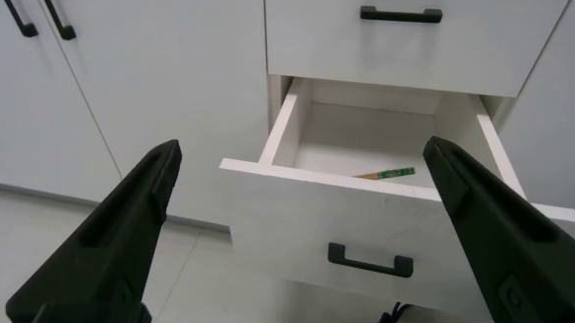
Calculate the distance from the spot at pixel (326, 220) to the spot at pixel (544, 17). Answer in inches.
14.6 in
In terms of distance to the camera, which is greater: the open drawer located at (382, 201) or the spot at pixel (59, 193)?
the spot at pixel (59, 193)
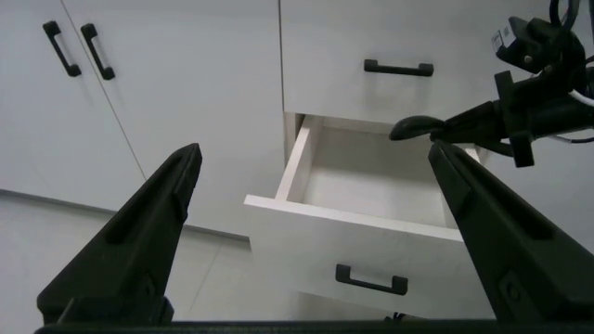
Calculate the distance from the drawer located at (353, 218) to the spot at pixel (221, 294). Answer in inches.
23.3 in
In terms of distance to the camera, which is greater: the spot at pixel (438, 77) or the spot at pixel (456, 134)?
the spot at pixel (438, 77)
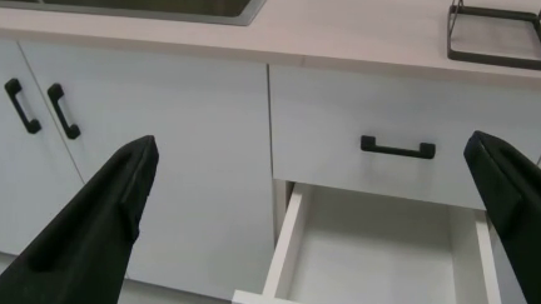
Calculate the distance from the spot at pixel (324, 65) to the pulled-out drawer located at (388, 274). Answer in inches.
16.6 in
In terms of distance to the camera, which is greater: the pulled-out drawer located at (388, 274) or the spot at pixel (324, 65)?
the pulled-out drawer located at (388, 274)
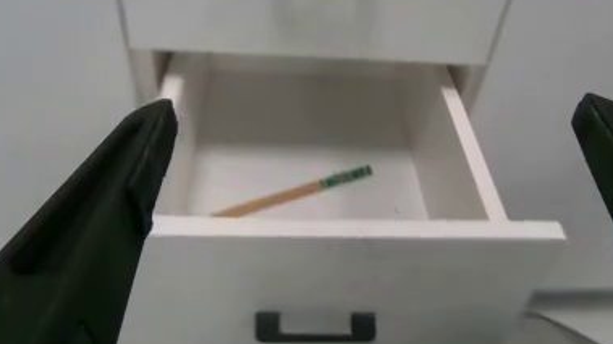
Calculate the distance from the spot at pixel (12, 28) to the spot at pixel (12, 197). Answer in inches.
9.5 in
In terms of distance to the camera, which is greater: the chopsticks located at (295, 191) or the spot at pixel (426, 234)?
the chopsticks located at (295, 191)
